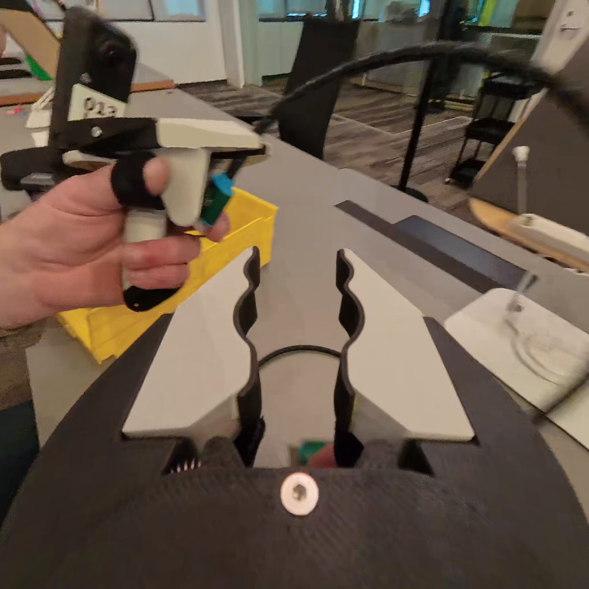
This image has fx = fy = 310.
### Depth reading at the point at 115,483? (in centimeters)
5.6

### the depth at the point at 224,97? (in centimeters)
411.7

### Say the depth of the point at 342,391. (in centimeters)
7.6

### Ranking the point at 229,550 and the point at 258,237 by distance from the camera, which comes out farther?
point at 258,237

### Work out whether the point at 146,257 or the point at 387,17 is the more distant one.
point at 387,17

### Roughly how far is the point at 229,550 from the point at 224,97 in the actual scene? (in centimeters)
500.4

